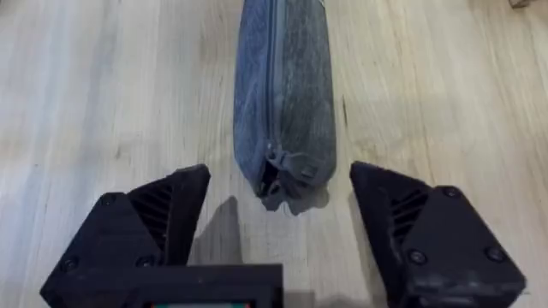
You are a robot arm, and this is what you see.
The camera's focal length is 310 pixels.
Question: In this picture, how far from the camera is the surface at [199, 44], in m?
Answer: The surface at [199, 44] is at a depth of 0.321 metres.

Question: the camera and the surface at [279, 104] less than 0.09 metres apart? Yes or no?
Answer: no

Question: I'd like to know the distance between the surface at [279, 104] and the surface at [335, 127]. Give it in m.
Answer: Straight-line distance, the surface at [279, 104] to the surface at [335, 127]: 0.097 metres.

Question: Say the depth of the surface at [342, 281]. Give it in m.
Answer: Seen from the camera, the surface at [342, 281] lies at a depth of 0.238 metres.

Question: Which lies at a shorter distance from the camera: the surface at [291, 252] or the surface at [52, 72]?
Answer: When the surface at [291, 252] and the surface at [52, 72] are compared by distance to the camera, the closer is the surface at [291, 252].

